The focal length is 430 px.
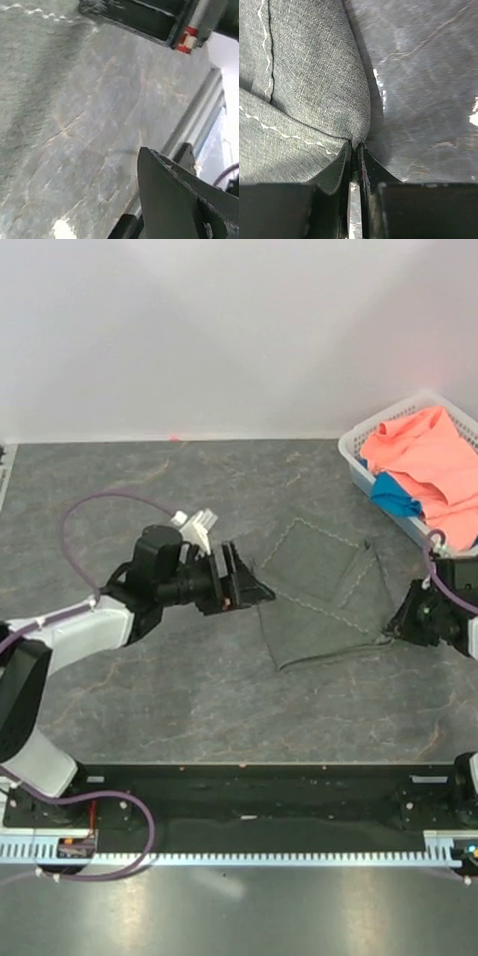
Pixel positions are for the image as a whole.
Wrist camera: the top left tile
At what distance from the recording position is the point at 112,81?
43.5 cm

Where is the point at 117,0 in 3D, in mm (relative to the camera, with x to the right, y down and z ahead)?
(-2, -95, 340)

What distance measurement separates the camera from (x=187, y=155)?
2.028 feet

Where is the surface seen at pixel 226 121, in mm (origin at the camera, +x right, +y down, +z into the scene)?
(190, 3, 814)

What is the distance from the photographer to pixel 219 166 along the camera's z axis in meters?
0.782

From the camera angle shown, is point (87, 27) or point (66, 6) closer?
point (66, 6)

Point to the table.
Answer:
[36,171]

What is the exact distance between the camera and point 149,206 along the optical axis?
0.454 ft

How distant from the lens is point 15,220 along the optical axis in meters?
0.310

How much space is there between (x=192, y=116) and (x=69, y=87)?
0.328 meters

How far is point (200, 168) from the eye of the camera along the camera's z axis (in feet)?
2.274

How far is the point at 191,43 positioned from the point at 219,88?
0.443m

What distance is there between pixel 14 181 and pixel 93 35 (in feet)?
0.525

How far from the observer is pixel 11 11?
0.947 ft

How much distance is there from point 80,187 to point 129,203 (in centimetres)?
10.7

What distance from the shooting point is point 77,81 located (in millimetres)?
376

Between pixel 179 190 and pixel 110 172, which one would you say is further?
pixel 110 172

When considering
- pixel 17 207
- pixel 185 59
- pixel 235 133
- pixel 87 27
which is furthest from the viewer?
pixel 235 133
